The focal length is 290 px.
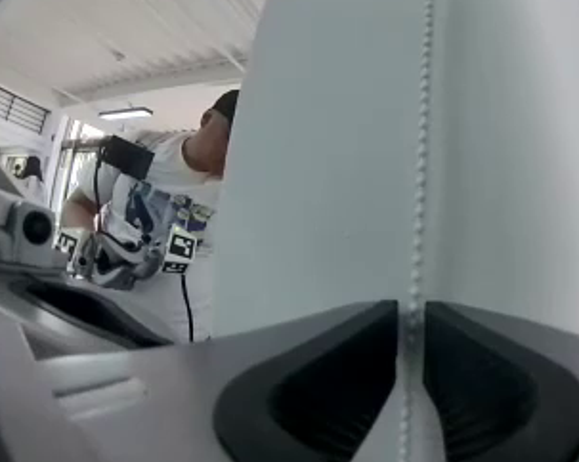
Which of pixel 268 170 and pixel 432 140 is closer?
pixel 432 140

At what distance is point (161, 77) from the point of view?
3387mm

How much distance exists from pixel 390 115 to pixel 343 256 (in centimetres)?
6.8

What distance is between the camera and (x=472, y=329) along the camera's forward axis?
0.254 ft

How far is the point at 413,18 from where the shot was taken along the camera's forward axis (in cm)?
10.9

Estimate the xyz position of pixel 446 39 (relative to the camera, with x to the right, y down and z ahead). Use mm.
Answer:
(70, -93, 104)

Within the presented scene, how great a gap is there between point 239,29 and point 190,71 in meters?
1.091

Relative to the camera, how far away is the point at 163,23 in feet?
7.793

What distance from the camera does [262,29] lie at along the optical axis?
145 millimetres

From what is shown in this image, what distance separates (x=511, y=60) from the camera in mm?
92

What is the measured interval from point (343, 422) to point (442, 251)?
7.5cm

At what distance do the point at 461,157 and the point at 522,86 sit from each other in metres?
0.049

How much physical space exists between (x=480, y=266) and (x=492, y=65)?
0.096 meters

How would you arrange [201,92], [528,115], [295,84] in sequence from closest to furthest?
[528,115] < [295,84] < [201,92]

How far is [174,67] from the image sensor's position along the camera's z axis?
3199 millimetres

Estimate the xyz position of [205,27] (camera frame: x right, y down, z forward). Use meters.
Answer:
(-0.905, -1.760, 2.358)

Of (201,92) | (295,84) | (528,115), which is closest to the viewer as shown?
(528,115)

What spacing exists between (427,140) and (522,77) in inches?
2.34

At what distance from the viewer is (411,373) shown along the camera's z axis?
112mm

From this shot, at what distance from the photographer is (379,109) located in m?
0.119

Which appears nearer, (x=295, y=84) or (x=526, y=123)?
(x=526, y=123)

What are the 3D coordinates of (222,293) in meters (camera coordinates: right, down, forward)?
(-0.034, 0.031, 0.155)
